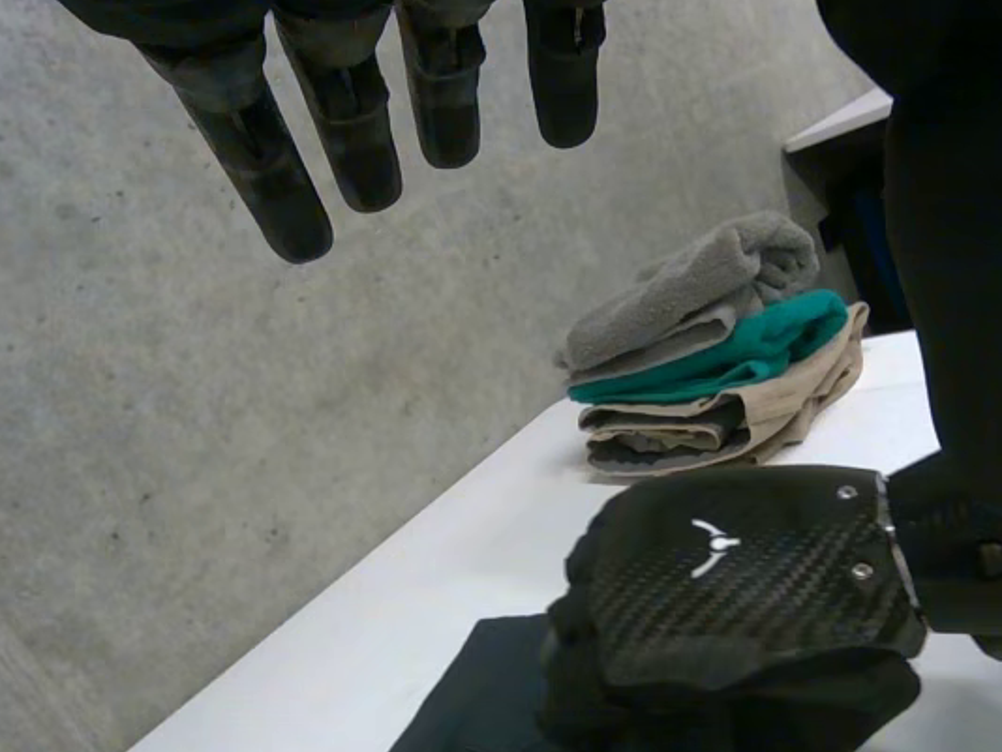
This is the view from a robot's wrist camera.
**Question:** Roughly how long would you say the grey towel at <683, 306> is? In m, please. Tell me briefly.
**Answer:** About 0.236 meters, I think.

**Question:** I'd like to know the width of the grey towel at <683, 306>. In m, please. Tell me briefly.
**Answer:** Somewhere near 0.075 meters.

**Question:** What's the distance to the tan cloth at <779, 407> from the camera position? In m, please. Tell me briefly.
**Answer:** It's 0.565 meters away.

